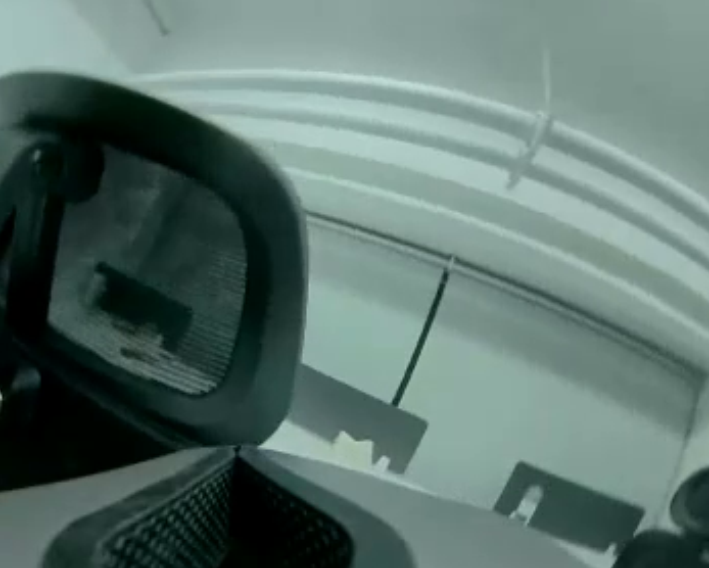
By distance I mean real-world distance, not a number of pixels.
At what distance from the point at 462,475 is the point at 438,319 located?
2.393 ft

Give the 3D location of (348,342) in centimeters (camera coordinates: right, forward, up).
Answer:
(-2.4, 154.6, -28.6)

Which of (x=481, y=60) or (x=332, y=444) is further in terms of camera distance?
(x=481, y=60)

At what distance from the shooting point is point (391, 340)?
1545 mm

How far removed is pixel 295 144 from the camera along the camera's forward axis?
1.498 metres

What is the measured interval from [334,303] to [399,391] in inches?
21.03

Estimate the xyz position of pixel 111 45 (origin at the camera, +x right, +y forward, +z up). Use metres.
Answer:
(-1.627, 1.522, 1.888)

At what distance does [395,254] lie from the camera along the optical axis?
1658 millimetres

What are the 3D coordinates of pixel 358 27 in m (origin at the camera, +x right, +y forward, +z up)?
(0.148, 1.816, 1.690)

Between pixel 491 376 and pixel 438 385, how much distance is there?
25.3 centimetres

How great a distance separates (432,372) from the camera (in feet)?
4.877

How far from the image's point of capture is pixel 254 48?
1.851m

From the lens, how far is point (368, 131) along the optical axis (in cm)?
126.7

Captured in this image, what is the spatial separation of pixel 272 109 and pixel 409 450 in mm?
1535

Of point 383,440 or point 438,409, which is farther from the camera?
point 438,409

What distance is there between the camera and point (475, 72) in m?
1.657

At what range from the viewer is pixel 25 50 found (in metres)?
0.919

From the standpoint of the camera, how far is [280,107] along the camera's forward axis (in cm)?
128.5

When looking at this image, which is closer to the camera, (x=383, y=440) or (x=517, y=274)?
(x=383, y=440)

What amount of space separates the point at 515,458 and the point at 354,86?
5.539 ft

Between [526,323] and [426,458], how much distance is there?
0.782 metres
